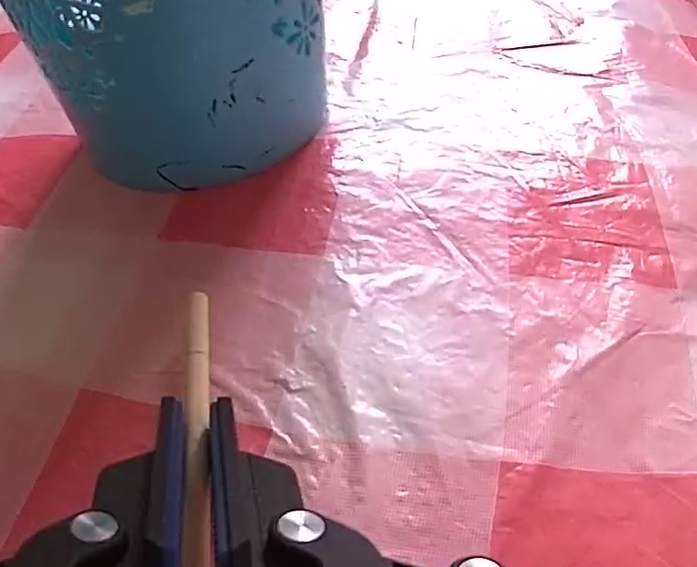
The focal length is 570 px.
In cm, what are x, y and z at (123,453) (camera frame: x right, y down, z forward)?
(-5.4, 4.3, 12.8)

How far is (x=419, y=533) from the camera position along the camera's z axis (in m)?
0.12

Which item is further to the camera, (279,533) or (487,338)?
(487,338)

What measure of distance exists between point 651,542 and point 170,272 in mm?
153

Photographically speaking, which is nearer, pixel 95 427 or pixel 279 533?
pixel 279 533

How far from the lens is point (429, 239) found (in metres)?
0.17

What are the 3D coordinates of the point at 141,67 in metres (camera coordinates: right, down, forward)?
(-0.057, -0.063, 0.147)

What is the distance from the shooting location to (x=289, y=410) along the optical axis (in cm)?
13.6

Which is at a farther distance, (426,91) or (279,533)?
(426,91)

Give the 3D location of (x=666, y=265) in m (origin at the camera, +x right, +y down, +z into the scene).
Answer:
(0.101, -0.005, 0.157)

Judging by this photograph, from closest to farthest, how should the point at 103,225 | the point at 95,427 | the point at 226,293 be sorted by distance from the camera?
the point at 95,427, the point at 226,293, the point at 103,225

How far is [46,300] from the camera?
0.16 m

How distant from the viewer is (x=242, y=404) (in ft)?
0.45

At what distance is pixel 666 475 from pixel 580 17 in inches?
9.11

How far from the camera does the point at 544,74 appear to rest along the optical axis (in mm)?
224

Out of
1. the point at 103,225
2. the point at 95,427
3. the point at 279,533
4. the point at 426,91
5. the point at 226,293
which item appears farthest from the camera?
the point at 426,91

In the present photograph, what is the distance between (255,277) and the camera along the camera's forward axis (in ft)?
0.54

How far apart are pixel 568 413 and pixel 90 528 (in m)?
0.11

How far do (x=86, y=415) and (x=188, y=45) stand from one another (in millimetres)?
107

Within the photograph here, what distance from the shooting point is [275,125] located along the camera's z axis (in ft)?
0.61

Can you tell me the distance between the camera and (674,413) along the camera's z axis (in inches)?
5.00

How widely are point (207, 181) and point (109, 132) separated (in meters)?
0.04

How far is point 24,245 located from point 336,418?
128mm
